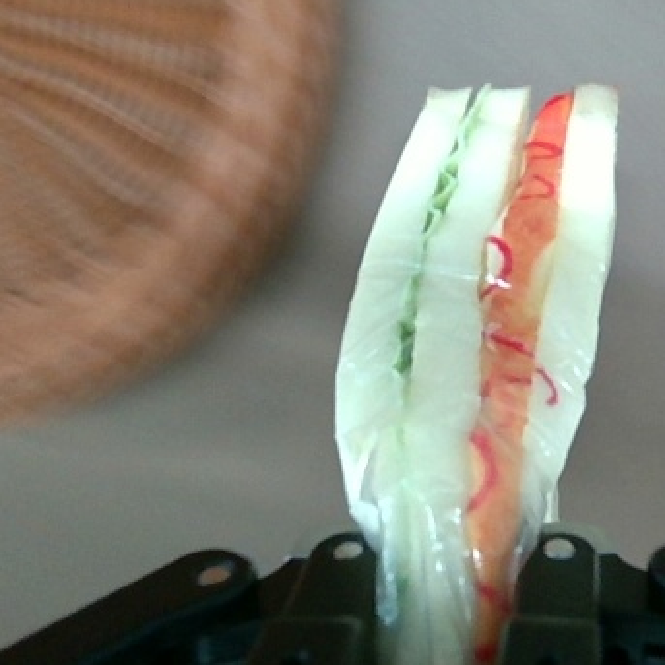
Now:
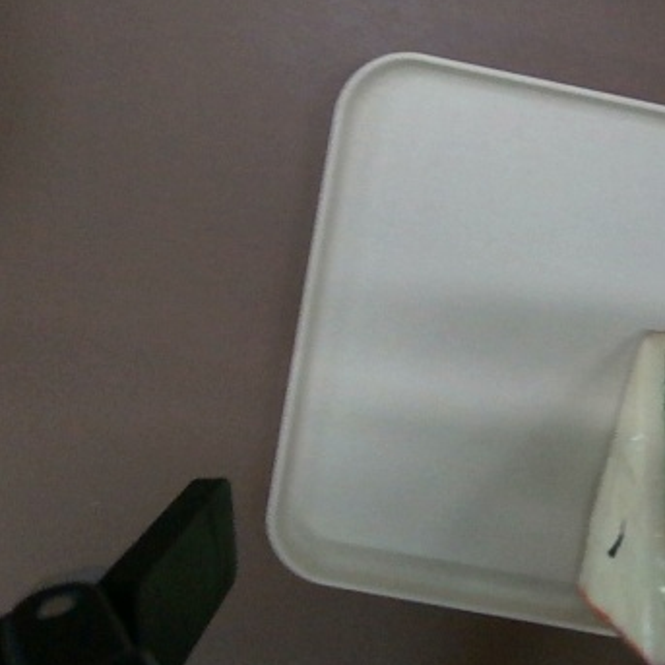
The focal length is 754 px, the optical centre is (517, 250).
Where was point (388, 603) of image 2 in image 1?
out of view
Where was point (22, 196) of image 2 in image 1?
hidden
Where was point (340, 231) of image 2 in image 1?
out of view
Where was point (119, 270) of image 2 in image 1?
hidden
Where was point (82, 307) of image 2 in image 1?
hidden
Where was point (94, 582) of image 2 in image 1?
on the gripper
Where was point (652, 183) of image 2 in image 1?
out of view
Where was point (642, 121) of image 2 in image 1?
out of view
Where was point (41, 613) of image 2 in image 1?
on the gripper
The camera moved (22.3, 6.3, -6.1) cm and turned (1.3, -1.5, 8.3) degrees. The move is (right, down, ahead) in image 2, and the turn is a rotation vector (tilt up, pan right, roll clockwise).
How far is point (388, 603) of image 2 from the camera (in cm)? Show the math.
In image 1: out of view, so can't triangulate
Estimated depth ≈ 38.9 cm
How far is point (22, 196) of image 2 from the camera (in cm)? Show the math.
In image 1: hidden, so can't triangulate
Estimated depth ≈ 35.8 cm
